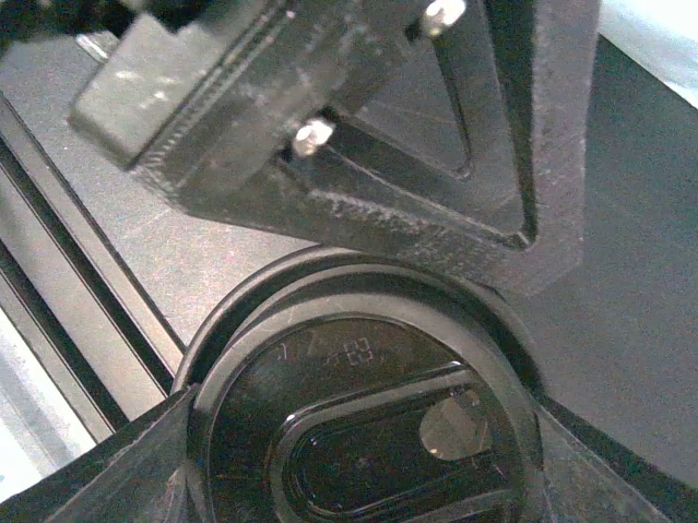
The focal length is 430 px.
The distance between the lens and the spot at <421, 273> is 88 millimetres.
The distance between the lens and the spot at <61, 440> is 189 millimetres.
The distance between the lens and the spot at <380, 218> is 67 millimetres.
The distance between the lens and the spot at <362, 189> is 67 millimetres.
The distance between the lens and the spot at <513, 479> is 78 millimetres.
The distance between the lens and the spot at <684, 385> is 179 millimetres.
